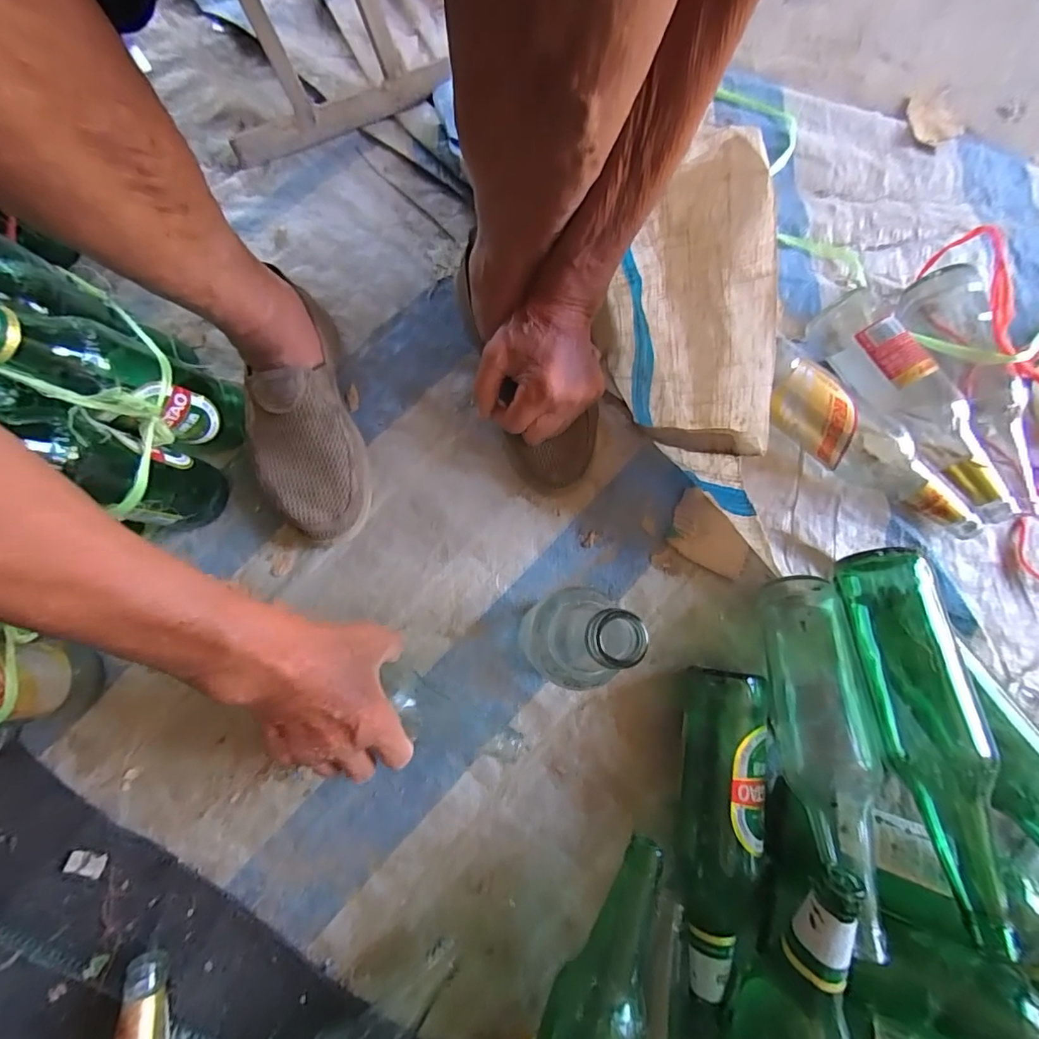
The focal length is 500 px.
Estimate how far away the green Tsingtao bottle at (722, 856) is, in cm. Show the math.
Edge pixels: (729, 673), (712, 1006)
Actual size ~ 27.8 cm
Size in pixels = sqrt((729 - 712)**2 + (1006 - 673)**2) = 333 px
Distance from the camera = focal length * actual size / size in pixels = 500 * 27.8 / 333 = 41.7 cm
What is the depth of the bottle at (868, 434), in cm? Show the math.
Edge pixels: (775, 369), (974, 533)
Actual size ~ 25.4 cm
Size in pixels = sqrt((974 - 775)**2 + (533 - 369)**2) = 258 px
Distance from the camera = focal length * actual size / size in pixels = 500 * 25.4 / 258 = 49.2 cm
